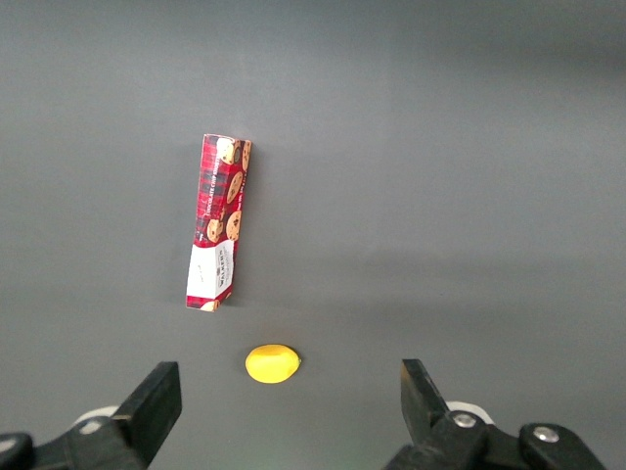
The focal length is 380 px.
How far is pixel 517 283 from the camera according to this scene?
1.937ft

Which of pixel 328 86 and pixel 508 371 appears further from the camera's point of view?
pixel 508 371

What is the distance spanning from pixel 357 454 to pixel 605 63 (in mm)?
712

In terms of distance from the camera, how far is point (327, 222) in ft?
1.855

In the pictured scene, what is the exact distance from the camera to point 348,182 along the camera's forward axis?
554 mm

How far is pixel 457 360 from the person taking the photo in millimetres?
618

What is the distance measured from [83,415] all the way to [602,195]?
36.17 inches

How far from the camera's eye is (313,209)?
1.840ft

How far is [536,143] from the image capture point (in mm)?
545

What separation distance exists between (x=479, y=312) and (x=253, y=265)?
0.364m

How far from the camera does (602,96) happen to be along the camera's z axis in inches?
21.03

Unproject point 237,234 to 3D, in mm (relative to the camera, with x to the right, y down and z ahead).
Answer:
(-115, -8, 556)

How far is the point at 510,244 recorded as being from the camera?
57.7 cm

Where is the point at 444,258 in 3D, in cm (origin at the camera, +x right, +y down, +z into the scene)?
(19.7, 2.9, 58.0)

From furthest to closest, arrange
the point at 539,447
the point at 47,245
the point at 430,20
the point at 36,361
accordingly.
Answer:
1. the point at 36,361
2. the point at 47,245
3. the point at 430,20
4. the point at 539,447

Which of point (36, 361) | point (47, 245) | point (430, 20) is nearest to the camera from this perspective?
point (430, 20)

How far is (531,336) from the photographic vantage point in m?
0.610

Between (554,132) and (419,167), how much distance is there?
200 mm

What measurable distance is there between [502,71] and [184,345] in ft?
2.029

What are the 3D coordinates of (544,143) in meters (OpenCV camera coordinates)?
(0.331, -0.140, 0.546)

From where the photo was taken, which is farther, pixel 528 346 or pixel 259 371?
pixel 528 346

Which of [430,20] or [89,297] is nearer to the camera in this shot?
[430,20]

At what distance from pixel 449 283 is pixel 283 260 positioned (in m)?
0.260
